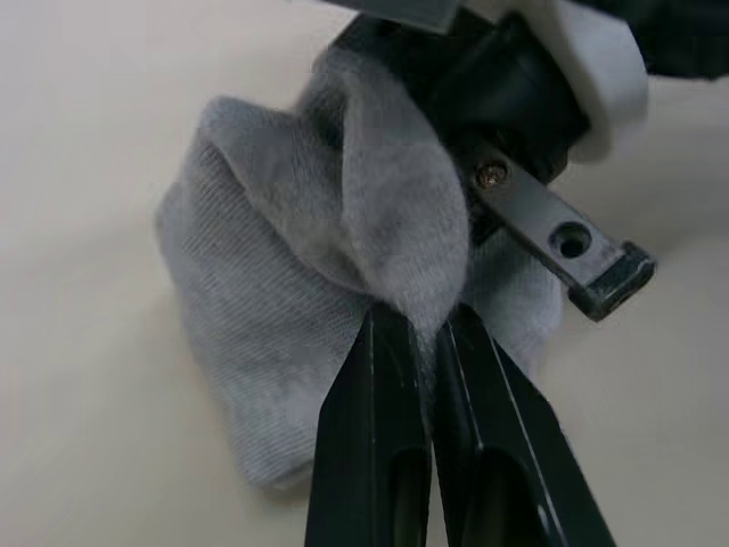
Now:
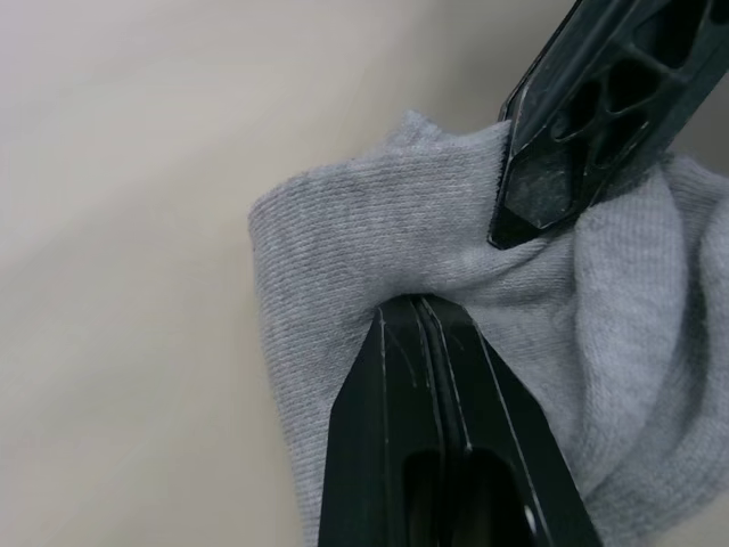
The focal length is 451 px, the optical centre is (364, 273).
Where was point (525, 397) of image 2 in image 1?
on the gripper
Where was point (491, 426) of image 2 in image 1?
on the gripper
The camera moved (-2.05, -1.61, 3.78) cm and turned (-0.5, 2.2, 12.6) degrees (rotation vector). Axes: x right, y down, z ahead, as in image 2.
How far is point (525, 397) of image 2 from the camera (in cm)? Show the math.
In image 1: it moves with the camera, so can't triangulate
Depth ≈ 6.4 cm
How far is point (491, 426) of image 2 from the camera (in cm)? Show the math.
In image 1: it moves with the camera, so can't triangulate
Depth ≈ 6.0 cm
